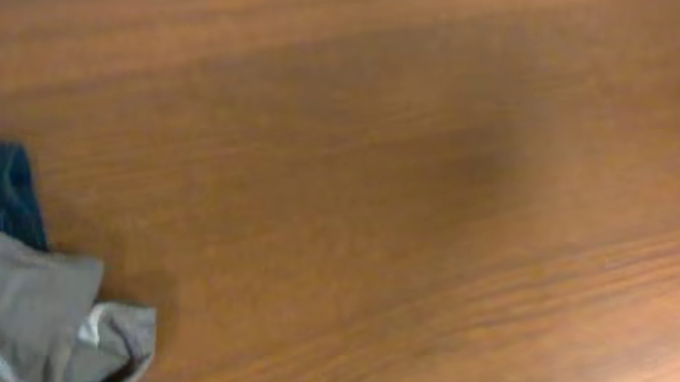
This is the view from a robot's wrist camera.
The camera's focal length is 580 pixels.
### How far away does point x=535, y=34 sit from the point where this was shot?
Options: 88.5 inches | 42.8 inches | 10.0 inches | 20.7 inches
20.7 inches

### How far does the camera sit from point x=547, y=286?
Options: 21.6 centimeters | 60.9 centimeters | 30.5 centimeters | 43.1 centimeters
43.1 centimeters

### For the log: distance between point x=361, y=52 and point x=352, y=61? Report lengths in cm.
1.2 centimeters

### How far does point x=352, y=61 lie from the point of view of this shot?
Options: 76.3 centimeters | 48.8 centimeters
48.8 centimeters

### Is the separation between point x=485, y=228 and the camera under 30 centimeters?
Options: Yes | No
No

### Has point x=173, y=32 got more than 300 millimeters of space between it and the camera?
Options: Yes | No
Yes

